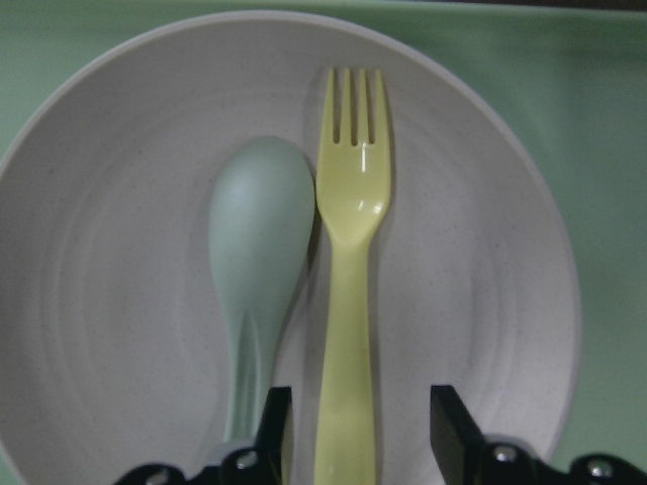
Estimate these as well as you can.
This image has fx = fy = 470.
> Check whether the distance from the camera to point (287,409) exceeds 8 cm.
yes
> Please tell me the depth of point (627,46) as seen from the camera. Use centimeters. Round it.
~16 cm
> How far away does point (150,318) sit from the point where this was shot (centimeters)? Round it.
~17 cm
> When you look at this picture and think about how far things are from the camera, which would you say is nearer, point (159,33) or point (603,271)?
point (159,33)
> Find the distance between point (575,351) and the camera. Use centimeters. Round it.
~15 cm
